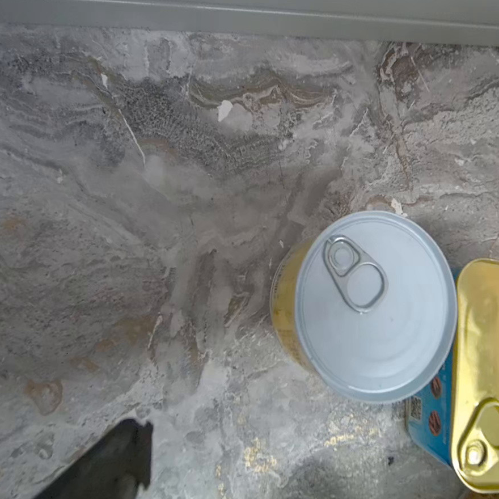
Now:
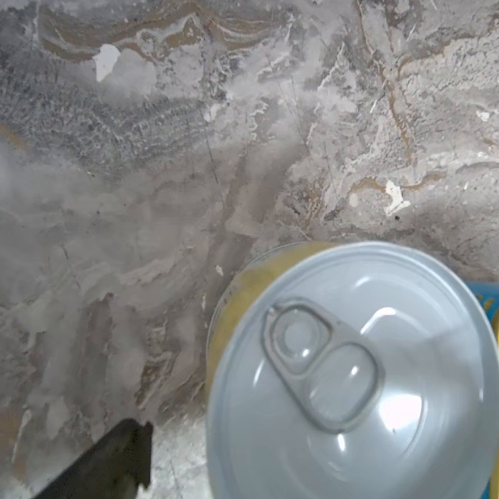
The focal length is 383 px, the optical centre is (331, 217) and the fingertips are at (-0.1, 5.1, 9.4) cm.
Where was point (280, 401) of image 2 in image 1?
[331, 289]
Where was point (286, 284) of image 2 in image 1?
[336, 229]
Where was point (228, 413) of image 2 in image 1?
[304, 290]
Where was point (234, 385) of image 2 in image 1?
[308, 276]
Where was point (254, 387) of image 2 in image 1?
[318, 278]
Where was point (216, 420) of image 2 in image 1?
[298, 294]
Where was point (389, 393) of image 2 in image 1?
[390, 295]
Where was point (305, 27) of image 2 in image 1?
[344, 97]
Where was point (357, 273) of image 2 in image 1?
[374, 228]
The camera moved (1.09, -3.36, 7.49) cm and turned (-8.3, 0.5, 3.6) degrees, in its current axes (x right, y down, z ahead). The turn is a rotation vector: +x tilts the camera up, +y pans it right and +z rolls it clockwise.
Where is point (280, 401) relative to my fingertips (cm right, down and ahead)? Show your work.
Match in image 1: (331, 289)
Lens distortion: small
Corrected for the turn = (331, 289) rotated by (8.3, -0.5, -3.6) degrees = (330, 233)
Parallax in y = 233 − 401 = -168 px
Pixels from centre = 233 − 217 = 16 px
Depth = (focal length × move down − pixels from centre × move ahead) ÷ parallax = (383 × (-3.36) − 16 × 7.49) ÷ (-168) = (-1286.88 − 119.84) ÷ (-168) = -1406.72 ÷ (-168) = 8.4 cm
Right of the camera ≈ -1.1 cm
Down from the camera ≈ 3.8 cm
Offset = (right, down, depth) − fingertips = (-1.1, 3.8, 8.4) − (-0.1, 5.1, 9.4) = (-1.0, -1.3, -1.0) cm
Between the fingers? maybe
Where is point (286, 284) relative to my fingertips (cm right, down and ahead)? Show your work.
Match in image 1: (336, 229)
Lens distortion: small
Corrected for the turn = (336, 229) rotated by (8.3, -0.5, -3.6) degrees = (332, 173)
Parallax in y = 173 − 284 = -111 px
Pixels from centre = 173 − 217 = -44 px
Depth = (focal length × move down − pixels from centre × move ahead) ÷ parallax = (383 × (-3.36) − (-44) × 7.49) ÷ (-111) = (-1286.88 − (-329.56)) ÷ (-111) = -957.32 ÷ (-111) = 8.6 cm
Right of the camera = (x − centre x) × depth ÷ focal length = (286 − 331) × 8.6 ÷ 383 = -1.0 cm
Down from the camera = (y − centre y) × depth ÷ focal length = (284 − 217) × 8.6 ÷ 383 = 1.5 cm
Offset = (right, down, depth) − fingertips = (-1.0, 1.5, 8.6) − (-0.1, 5.1, 9.4) = (-0.9, -3.6, -0.8) cm
Between the fingers? no
